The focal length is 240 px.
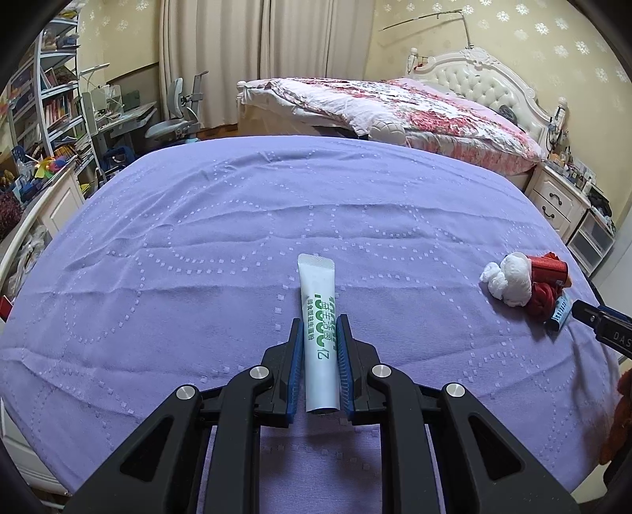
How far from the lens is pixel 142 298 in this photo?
0.455 feet

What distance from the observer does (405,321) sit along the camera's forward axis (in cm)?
14.4

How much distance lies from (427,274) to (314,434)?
13.6 cm

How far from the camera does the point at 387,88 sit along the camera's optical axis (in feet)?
4.733

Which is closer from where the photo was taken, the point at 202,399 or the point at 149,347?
the point at 202,399

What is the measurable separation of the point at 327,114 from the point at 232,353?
710mm

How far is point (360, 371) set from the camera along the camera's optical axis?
7.5 cm

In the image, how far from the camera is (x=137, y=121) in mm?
1165

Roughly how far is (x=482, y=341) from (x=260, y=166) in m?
0.291

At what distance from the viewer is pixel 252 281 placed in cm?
15.7

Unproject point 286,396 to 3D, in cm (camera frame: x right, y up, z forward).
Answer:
(-1.0, -4.0, 6.6)

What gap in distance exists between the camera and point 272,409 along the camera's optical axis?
61 millimetres

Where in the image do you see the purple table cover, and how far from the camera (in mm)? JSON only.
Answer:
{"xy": [198, 245], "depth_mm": 178}

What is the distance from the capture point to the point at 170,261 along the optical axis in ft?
0.538

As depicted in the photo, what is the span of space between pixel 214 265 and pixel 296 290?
0.208 feet

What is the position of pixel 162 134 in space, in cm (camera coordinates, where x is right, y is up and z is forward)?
(-127.5, 106.6, 145.0)

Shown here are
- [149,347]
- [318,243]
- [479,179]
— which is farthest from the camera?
[479,179]

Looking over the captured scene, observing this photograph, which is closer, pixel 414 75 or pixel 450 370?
pixel 450 370
